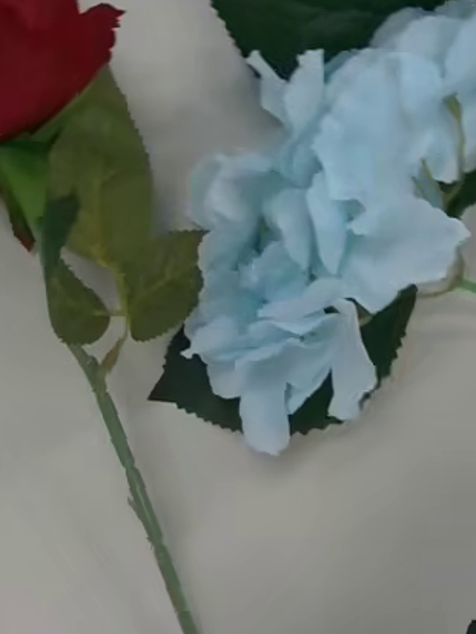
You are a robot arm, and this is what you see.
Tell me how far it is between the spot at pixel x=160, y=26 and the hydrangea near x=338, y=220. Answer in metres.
0.145

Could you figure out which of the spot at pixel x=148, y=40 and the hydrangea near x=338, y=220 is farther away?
spot at pixel x=148, y=40

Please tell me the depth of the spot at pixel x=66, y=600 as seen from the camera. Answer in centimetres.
23.3

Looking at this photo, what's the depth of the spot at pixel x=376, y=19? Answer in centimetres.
22.3

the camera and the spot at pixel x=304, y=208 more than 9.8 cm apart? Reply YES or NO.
YES

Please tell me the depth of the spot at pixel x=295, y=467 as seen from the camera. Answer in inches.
10.4

